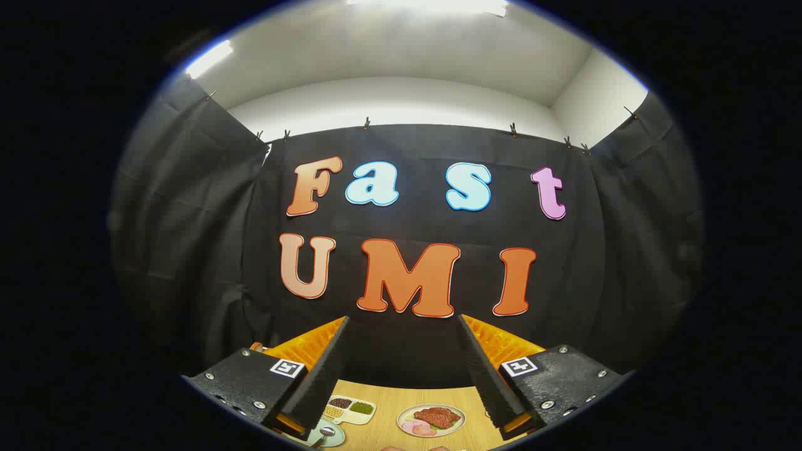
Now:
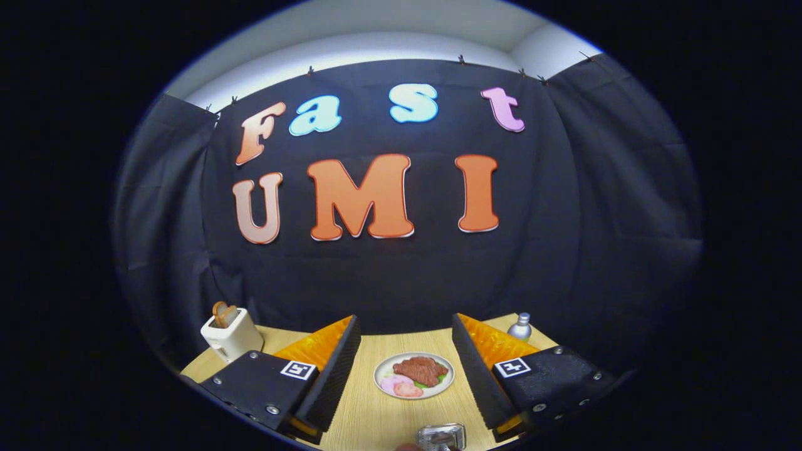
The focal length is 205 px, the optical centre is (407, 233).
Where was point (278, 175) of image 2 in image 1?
[331, 241]
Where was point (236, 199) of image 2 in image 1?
[282, 248]
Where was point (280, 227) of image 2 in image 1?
[326, 289]
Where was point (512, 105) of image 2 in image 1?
[557, 188]
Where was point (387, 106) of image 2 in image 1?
[444, 188]
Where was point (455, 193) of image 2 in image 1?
[494, 283]
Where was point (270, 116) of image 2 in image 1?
[326, 171]
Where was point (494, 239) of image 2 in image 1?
[521, 319]
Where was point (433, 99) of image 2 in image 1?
[487, 183]
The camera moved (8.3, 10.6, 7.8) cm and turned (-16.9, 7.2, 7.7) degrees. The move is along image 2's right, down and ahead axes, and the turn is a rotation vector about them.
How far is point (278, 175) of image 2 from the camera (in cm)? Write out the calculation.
Same point in image 1: (331, 241)
Lens distortion: too large to triangulate
Depth by eye ≈ 66.2 cm
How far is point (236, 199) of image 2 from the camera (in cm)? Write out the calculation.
Same point in image 1: (282, 248)
Lens distortion: too large to triangulate
Depth by eye ≈ 67.4 cm
